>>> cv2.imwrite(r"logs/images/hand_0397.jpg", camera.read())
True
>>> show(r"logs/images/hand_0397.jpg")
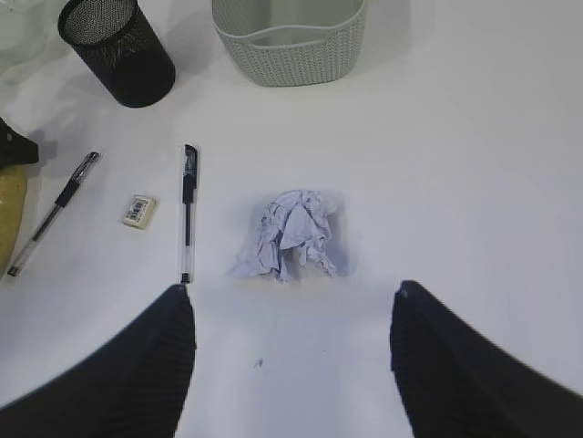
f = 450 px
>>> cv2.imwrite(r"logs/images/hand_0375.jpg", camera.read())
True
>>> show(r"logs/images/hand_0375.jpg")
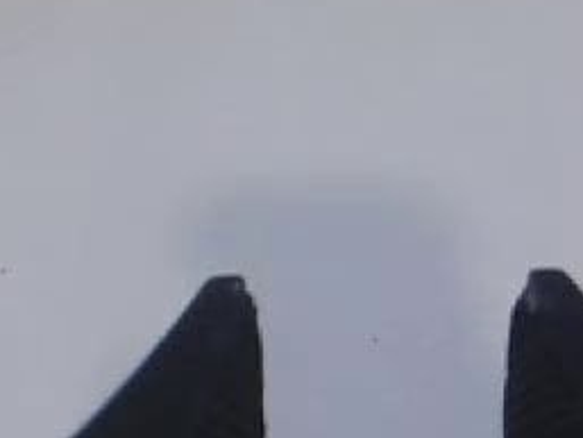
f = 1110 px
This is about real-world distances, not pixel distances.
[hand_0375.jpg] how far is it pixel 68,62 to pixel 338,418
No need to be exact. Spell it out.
Twenty centimetres

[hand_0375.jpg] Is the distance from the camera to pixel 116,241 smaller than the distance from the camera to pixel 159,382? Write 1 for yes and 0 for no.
0

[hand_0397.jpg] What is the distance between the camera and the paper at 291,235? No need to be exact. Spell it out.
Thirty-eight centimetres

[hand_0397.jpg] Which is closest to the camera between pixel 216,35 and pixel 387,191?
Pixel 387,191

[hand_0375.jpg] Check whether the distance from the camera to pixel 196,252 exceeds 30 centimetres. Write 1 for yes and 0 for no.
1

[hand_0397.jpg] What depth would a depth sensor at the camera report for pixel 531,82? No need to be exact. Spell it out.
Forty-five centimetres

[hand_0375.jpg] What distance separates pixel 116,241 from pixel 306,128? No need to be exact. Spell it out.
Nine centimetres

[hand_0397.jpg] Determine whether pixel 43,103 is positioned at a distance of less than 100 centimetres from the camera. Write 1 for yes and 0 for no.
1

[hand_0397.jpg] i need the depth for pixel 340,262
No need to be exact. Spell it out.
Forty-one centimetres

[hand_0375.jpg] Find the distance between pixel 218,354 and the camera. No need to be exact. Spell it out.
Ten centimetres

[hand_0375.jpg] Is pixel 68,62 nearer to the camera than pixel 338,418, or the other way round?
Pixel 338,418

